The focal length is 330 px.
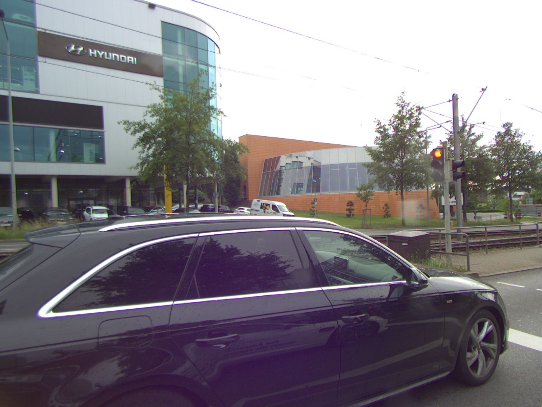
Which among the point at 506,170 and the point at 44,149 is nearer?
the point at 44,149

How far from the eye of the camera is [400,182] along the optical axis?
3692 centimetres

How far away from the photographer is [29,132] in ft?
93.6

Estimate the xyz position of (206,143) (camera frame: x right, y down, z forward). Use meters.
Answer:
(-5.05, -4.48, 26.26)

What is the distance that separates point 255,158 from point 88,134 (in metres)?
36.4

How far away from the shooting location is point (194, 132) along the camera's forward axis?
2317 centimetres

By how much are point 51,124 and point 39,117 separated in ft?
3.13

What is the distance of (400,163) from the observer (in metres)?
37.1

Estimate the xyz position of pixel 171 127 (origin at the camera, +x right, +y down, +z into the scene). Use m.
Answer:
(-7.77, -5.68, 26.26)

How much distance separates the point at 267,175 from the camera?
205ft

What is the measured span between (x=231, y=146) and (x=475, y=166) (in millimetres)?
31643

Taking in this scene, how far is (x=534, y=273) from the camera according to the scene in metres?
7.70

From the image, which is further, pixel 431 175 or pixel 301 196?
pixel 301 196

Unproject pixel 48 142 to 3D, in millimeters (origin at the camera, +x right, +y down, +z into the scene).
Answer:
(-19241, -5078, 29274)

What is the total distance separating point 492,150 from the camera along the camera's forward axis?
4837cm

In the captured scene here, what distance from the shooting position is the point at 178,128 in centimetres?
2293

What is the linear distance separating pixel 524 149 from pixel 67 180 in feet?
196

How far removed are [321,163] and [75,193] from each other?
118 ft

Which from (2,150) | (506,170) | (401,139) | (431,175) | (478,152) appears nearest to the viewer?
(431,175)

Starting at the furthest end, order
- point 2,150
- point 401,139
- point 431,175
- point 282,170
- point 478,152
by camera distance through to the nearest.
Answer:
point 282,170 > point 478,152 > point 401,139 > point 2,150 > point 431,175

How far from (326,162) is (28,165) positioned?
1598 inches

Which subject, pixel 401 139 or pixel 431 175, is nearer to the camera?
pixel 431 175

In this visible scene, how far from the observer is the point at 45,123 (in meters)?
29.1
